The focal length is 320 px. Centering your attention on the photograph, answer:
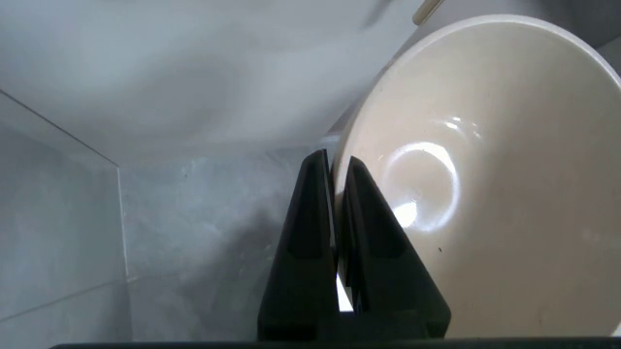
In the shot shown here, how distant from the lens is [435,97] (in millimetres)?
153

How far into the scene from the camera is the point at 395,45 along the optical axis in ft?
1.157

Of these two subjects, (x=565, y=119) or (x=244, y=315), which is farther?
(x=244, y=315)

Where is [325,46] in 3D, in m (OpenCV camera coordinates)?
(0.017, -0.134, 0.316)

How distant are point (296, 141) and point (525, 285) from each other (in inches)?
21.15

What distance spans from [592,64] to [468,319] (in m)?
0.123

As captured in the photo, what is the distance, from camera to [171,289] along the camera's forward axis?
2.213 ft

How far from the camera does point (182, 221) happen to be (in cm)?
70.2

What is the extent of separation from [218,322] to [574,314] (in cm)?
68.3

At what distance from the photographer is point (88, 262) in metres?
0.509

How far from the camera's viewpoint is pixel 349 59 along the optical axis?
1.184 ft

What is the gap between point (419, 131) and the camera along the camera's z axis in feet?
0.538

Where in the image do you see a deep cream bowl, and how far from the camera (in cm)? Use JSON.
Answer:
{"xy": [485, 184], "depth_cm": 17.2}

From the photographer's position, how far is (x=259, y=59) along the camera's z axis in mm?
311

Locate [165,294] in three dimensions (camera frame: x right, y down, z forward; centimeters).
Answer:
(-30.6, 24.6, 67.0)

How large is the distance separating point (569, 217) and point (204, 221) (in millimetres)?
675

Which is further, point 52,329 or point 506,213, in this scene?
point 52,329

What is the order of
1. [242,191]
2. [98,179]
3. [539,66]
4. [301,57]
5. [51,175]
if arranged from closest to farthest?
1. [539,66]
2. [301,57]
3. [51,175]
4. [98,179]
5. [242,191]
